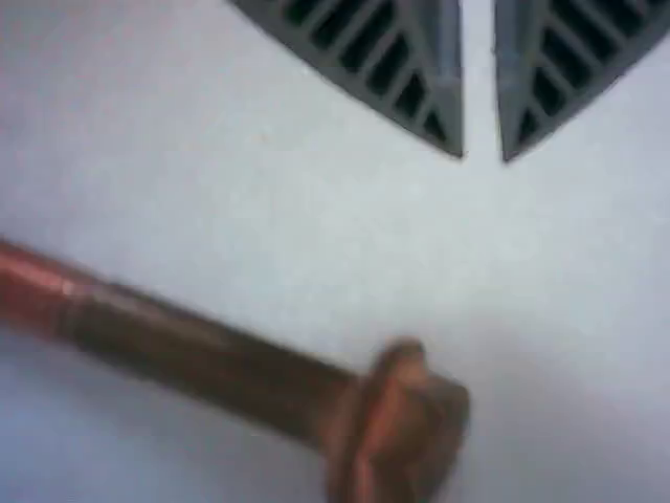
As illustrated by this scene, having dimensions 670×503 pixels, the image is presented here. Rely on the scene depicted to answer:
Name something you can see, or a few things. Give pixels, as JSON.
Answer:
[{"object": "copper bolt", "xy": [242, 367]}]

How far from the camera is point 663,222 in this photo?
13.5 centimetres

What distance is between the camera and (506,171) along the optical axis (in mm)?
135
